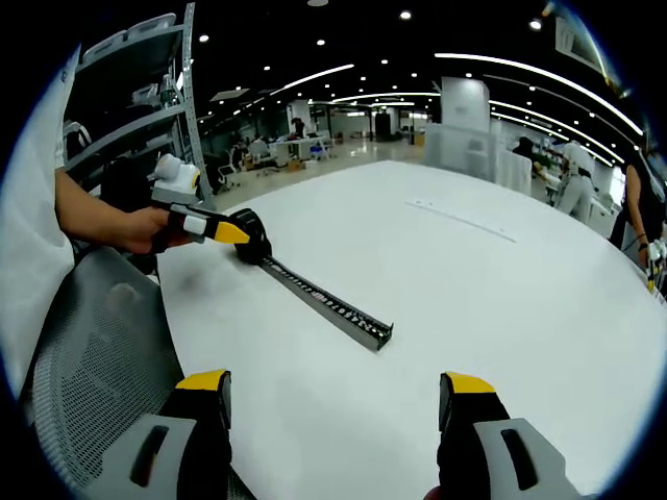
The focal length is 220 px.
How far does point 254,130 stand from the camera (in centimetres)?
493.0

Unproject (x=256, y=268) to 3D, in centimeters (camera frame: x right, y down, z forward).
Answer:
(-13.4, 0.7, 35.5)

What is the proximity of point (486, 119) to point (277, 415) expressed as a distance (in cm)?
486.6

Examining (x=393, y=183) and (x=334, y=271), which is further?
(x=393, y=183)

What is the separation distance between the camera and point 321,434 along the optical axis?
14.3 cm

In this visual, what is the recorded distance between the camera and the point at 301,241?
0.40 m

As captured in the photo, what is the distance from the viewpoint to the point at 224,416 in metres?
0.07

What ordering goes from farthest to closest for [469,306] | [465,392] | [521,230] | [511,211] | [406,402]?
1. [511,211]
2. [521,230]
3. [469,306]
4. [406,402]
5. [465,392]

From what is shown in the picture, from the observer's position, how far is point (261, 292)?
0.978 ft

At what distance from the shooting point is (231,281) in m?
0.33

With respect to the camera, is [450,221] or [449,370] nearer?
[449,370]

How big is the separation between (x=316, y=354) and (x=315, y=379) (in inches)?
1.13

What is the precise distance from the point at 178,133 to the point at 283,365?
1.74 meters

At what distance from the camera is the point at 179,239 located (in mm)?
284

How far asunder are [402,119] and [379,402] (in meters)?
6.50

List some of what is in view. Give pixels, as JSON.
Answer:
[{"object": "grey mesh seat", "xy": [95, 355]}]

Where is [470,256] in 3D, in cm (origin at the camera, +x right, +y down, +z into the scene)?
(22.0, -1.2, 31.6)

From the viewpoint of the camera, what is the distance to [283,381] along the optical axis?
18.5cm
